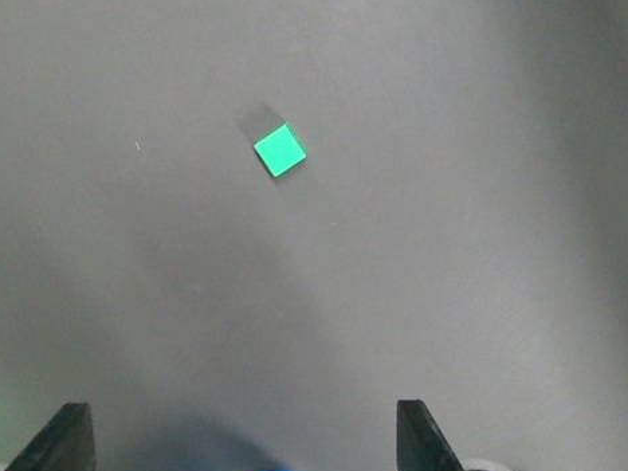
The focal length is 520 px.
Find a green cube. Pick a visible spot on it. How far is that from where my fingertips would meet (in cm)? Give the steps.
Where the fingertips would meet: at (246, 435), depth ≈ 16.4 cm
Green cube: at (279, 149), depth ≈ 48.1 cm
Forward = object depth − fingertip depth = 48.1 − 16.4 = 31.7 cm
Right of the fingertips ≈ 1.1 cm
Down from the fingertips ≈ -14.5 cm
Distance = √(forward² + right² + down²) = √(31.7² + 1.1² + (-14.5)²) = 34.9 cm
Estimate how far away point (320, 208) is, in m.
0.526
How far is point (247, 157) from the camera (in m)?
0.515
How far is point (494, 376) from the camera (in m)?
0.571
